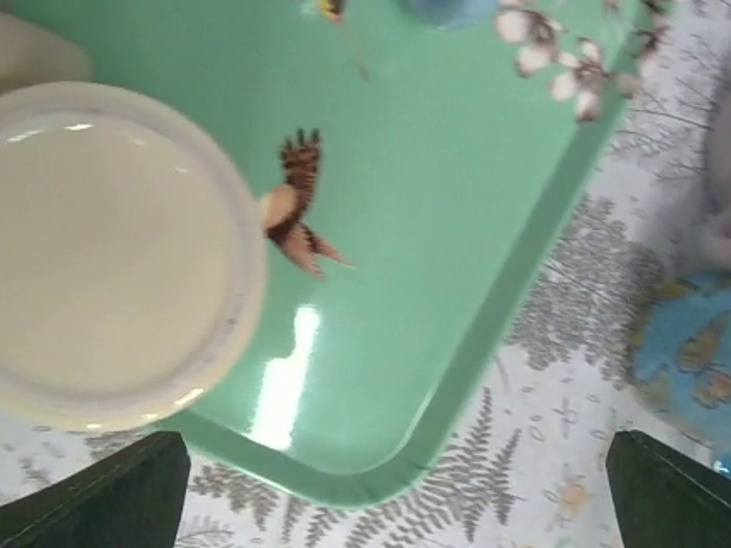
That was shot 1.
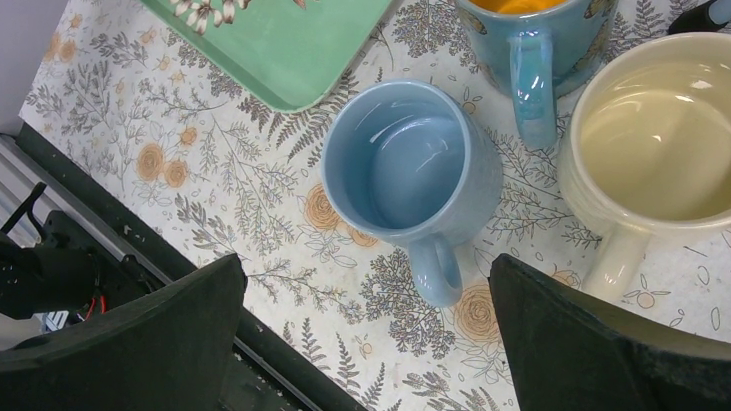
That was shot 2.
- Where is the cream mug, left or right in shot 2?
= right
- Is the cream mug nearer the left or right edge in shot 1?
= left
